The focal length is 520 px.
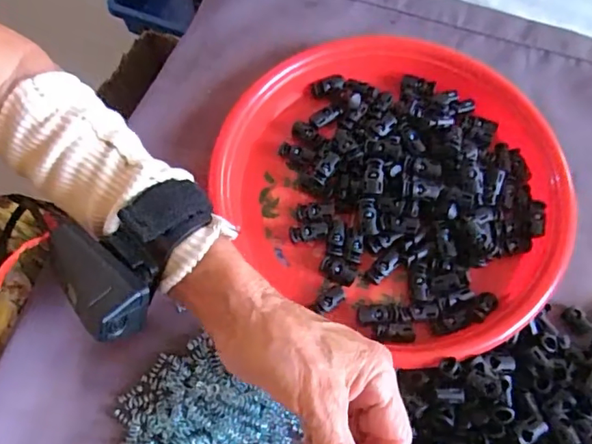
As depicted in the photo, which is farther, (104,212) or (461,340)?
(461,340)

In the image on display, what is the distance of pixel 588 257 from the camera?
39.4 cm

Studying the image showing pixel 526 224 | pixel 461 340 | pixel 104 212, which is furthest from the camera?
pixel 526 224

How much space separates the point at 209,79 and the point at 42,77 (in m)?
0.166

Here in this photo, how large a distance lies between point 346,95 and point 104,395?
0.945 ft

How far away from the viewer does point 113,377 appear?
13.49 inches

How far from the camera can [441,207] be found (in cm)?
38.1

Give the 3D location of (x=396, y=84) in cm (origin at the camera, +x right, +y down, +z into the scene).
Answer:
(8.3, -11.3, 44.7)

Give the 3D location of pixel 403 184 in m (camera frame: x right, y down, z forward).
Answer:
(0.077, -0.026, 0.382)

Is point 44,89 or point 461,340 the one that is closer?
point 44,89

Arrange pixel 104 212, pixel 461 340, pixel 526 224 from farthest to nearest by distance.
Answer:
pixel 526 224 > pixel 461 340 > pixel 104 212

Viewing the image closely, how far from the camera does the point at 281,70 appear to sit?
42.5cm

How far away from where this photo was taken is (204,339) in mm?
352

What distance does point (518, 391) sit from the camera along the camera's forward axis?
33.3cm

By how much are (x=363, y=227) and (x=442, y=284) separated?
0.068 m

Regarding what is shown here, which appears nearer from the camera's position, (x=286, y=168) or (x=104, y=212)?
(x=104, y=212)

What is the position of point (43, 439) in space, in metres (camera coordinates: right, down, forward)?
(-0.160, 0.138, 0.321)

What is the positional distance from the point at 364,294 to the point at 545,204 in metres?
0.149

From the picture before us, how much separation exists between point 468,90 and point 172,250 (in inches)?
11.04

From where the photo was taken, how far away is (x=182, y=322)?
1.191 ft

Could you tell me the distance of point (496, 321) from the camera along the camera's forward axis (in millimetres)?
352

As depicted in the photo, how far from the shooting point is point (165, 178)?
0.955 ft

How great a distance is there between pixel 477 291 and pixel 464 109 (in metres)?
0.150
